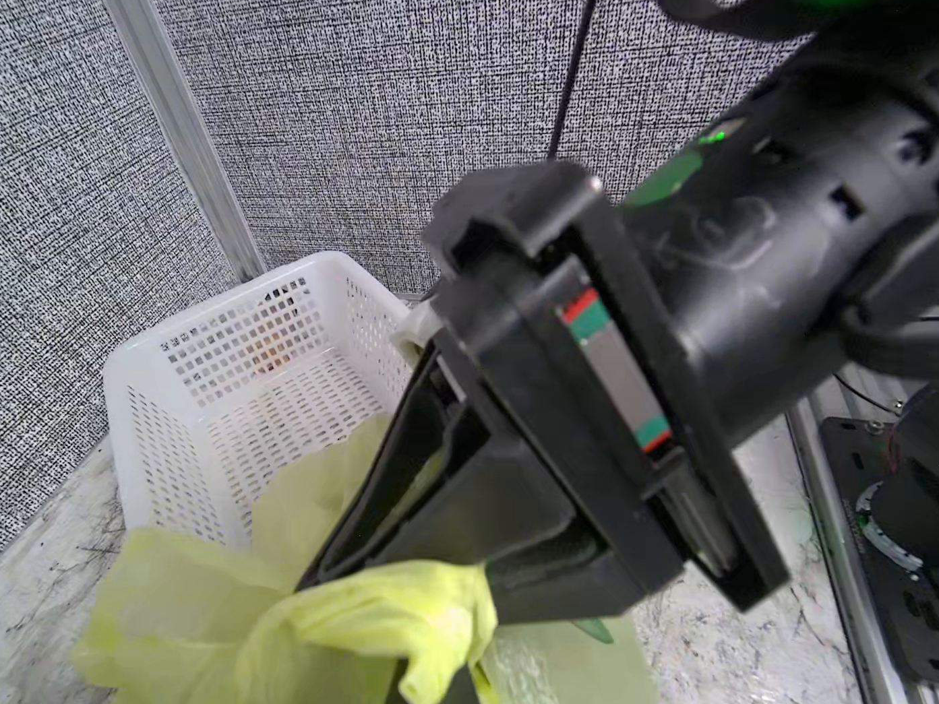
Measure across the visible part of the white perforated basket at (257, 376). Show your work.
True size ≈ 27.9 cm
Opposite edges: (122, 503), (367, 273)
Size in the image = √((367 − 122)² + (503 − 273)²) = 336 px
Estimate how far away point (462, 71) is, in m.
0.473
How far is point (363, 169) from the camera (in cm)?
57.3
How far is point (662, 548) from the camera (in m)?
0.091
